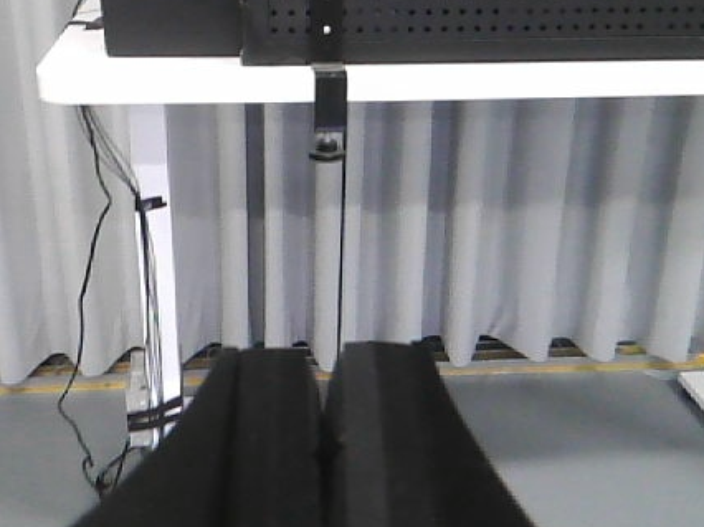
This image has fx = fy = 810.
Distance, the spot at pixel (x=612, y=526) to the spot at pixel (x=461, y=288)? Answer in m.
0.51 meters
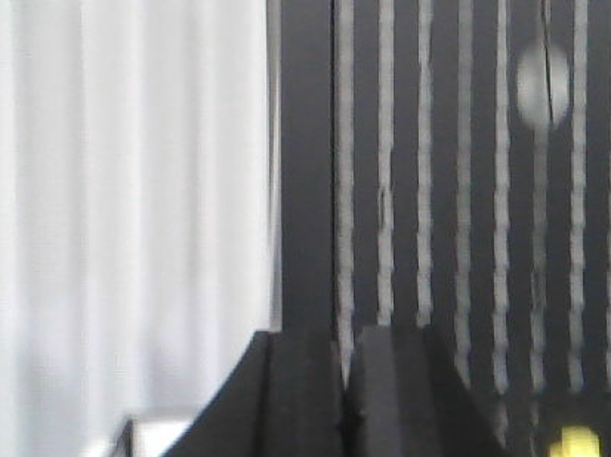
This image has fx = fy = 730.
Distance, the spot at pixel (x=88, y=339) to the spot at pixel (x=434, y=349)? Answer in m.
0.99 meters
